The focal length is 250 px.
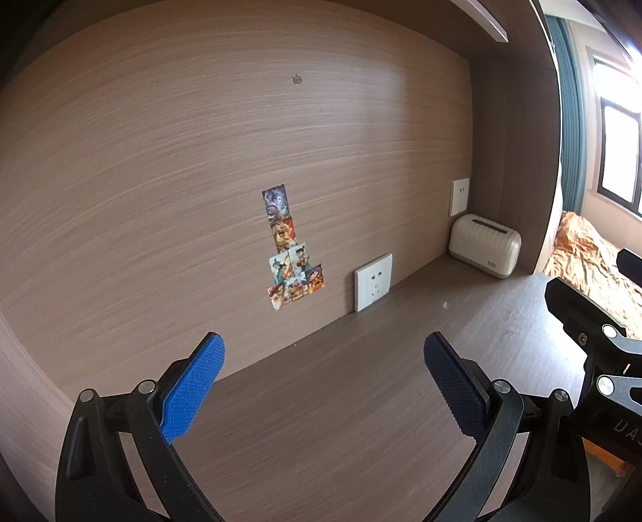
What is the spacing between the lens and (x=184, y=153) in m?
0.19

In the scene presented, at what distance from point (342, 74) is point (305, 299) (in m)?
0.32

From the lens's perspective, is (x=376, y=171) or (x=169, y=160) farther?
(x=376, y=171)

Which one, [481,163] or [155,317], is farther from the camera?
[481,163]

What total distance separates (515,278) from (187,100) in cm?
67.0

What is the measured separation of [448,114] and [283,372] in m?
0.56

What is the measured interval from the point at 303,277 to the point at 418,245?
268mm

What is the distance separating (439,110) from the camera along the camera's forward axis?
356mm

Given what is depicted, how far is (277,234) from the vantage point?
11.43 inches

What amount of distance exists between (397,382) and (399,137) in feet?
1.19

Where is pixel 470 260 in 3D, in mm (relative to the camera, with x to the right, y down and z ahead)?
(348, -20, 504)

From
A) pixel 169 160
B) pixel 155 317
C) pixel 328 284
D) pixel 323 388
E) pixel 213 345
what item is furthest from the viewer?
pixel 328 284

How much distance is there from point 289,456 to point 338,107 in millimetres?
426

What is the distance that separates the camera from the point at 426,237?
0.48 metres

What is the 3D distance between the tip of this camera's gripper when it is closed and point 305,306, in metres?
0.24

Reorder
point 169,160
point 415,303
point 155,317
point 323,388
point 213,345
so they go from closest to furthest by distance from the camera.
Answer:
point 213,345 < point 169,160 < point 155,317 < point 323,388 < point 415,303

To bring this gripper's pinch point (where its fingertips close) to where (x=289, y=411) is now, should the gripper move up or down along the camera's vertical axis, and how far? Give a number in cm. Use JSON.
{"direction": "down", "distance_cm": 15.2}

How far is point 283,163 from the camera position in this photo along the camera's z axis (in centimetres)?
25.5

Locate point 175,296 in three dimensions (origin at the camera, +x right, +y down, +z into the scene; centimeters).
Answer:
(-16.4, 3.1, 24.5)

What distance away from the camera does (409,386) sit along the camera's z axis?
29.5 centimetres

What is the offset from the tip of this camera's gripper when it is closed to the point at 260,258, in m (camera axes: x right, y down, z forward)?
(-0.073, -0.047, 0.160)

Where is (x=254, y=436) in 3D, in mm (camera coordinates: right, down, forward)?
(-83, 212, 253)

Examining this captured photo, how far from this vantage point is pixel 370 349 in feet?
1.18

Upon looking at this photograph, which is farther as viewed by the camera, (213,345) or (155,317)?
(155,317)

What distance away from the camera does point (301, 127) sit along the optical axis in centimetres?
24.7

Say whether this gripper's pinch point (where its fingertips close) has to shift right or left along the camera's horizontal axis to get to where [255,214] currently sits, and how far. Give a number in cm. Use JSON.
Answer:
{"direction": "left", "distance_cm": 7.2}

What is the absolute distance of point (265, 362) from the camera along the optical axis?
0.36 meters
